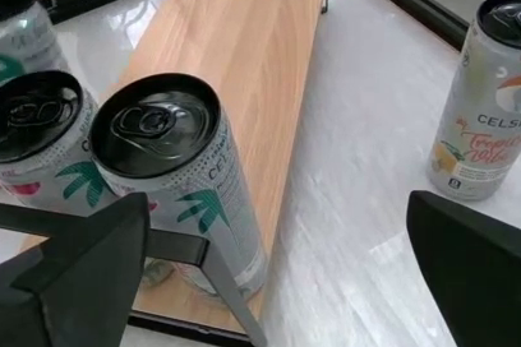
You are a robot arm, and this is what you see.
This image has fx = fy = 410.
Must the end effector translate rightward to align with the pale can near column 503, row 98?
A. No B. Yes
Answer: B
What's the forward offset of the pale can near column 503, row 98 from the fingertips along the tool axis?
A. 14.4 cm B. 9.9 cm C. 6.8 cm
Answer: A
